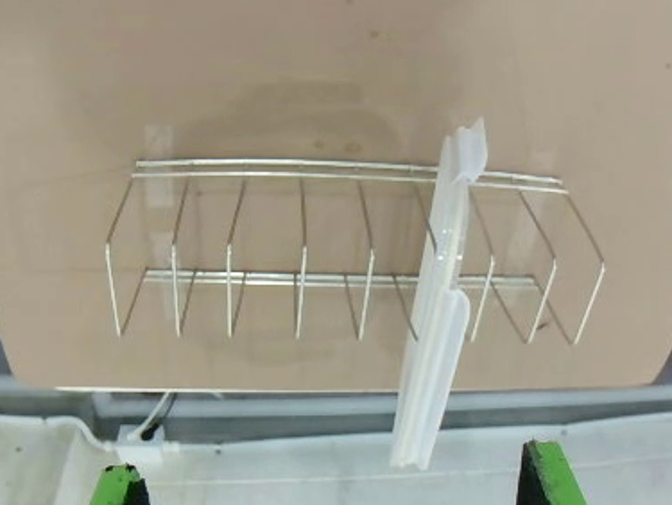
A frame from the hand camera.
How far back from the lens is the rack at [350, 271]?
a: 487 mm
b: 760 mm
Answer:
a: 487 mm
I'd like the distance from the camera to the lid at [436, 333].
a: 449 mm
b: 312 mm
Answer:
b: 312 mm
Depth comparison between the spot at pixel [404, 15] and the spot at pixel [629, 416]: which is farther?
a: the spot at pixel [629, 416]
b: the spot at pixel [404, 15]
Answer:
a: the spot at pixel [629, 416]
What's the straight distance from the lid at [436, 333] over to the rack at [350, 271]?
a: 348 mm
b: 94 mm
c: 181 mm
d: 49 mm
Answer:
c: 181 mm
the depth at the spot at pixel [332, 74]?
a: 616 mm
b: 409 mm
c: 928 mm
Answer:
b: 409 mm
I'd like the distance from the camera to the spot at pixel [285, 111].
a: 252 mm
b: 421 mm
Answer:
b: 421 mm
